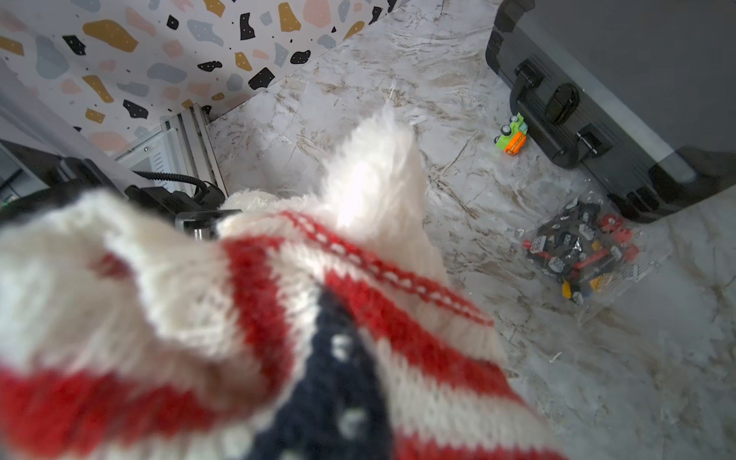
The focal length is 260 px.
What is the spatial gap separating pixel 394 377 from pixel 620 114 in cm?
38.4

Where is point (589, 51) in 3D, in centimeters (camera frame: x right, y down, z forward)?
(27.2, -19.7, 30.9)

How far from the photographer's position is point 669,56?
11.37 inches

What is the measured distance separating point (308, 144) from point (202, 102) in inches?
11.45

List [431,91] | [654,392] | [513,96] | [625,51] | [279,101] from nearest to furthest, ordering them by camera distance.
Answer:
[654,392]
[625,51]
[513,96]
[431,91]
[279,101]

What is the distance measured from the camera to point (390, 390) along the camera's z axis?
6.2 cm

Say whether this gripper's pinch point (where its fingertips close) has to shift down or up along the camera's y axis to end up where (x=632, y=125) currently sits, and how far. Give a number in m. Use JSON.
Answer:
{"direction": "up", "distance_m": 0.153}

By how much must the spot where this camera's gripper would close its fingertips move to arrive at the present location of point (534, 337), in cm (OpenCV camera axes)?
(21.0, 7.5, 21.8)

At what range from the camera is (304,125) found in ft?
1.589

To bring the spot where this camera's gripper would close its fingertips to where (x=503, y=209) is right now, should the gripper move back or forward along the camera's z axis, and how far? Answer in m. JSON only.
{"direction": "forward", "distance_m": 0.273}

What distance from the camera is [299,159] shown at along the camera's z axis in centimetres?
46.1

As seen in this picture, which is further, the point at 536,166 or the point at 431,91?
the point at 431,91

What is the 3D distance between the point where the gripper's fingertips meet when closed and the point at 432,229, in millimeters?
306

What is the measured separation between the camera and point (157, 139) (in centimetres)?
54.3

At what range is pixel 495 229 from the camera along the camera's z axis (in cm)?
36.1

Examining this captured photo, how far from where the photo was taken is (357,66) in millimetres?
506

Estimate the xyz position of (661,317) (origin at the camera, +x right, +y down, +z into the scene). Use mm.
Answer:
(344, 97, 297)

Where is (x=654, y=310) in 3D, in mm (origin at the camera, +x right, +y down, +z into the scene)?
(340, 90, 300)

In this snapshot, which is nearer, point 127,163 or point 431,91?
point 431,91

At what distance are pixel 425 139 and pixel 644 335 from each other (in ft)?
1.173

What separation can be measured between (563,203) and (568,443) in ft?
0.869

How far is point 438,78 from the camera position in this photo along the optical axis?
0.461 meters

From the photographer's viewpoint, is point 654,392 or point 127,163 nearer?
point 654,392

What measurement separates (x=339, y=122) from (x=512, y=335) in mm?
409

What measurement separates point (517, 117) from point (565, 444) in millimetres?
382

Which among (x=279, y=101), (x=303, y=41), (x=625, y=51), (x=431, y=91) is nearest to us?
(x=625, y=51)

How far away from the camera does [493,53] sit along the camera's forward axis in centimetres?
41.3
